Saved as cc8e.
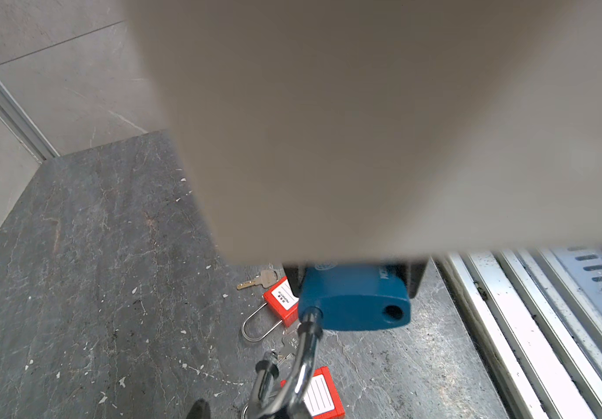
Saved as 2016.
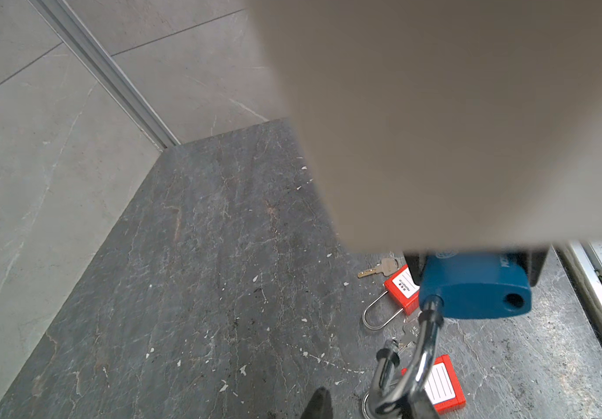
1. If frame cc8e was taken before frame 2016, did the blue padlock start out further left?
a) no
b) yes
b
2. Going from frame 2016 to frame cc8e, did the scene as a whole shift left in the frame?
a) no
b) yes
b
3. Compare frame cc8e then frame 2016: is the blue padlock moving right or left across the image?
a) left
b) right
b
